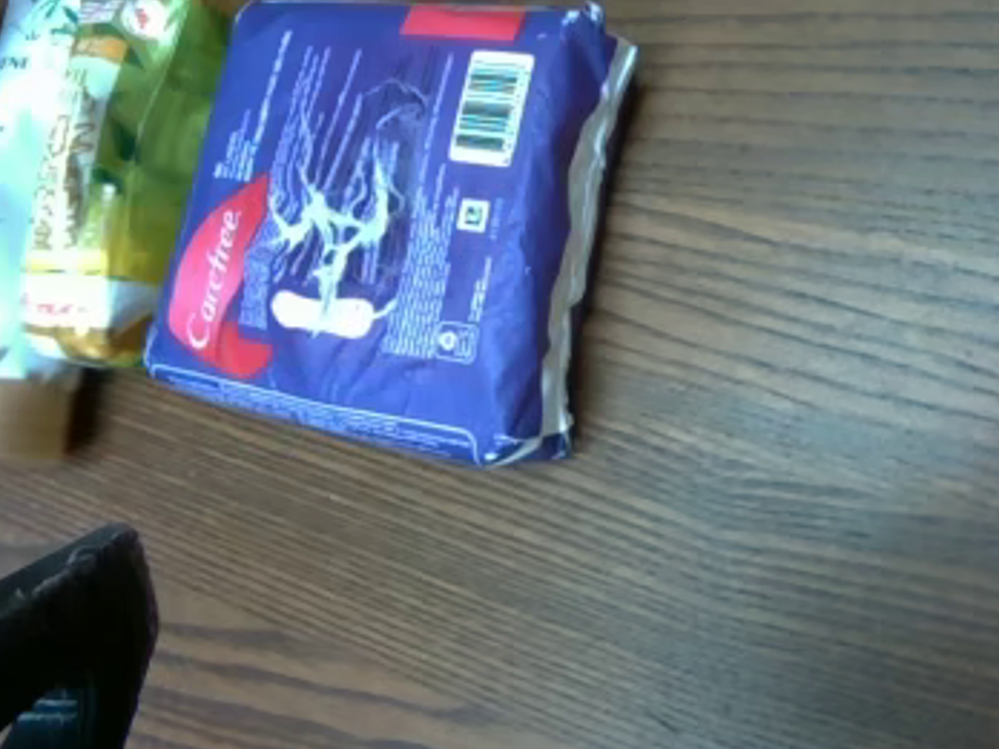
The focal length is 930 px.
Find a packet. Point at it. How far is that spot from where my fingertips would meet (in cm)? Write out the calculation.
Where the fingertips would meet: pixel (595, 578), depth ≈ 9.5 cm
Packet: pixel (391, 210), depth ≈ 25.6 cm
Ahead = object depth − fingertip depth = 25.6 − 9.5 = 16.1 cm
Right of the fingertips ≈ -5.6 cm
Down from the fingertips ≈ -4.2 cm
Distance = √(ahead² + right² + down²) = √(16.1² + (-5.6)² + (-4.2)²) = 17.6 cm
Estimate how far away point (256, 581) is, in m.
0.312
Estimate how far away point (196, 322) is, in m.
0.272
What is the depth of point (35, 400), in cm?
31.1
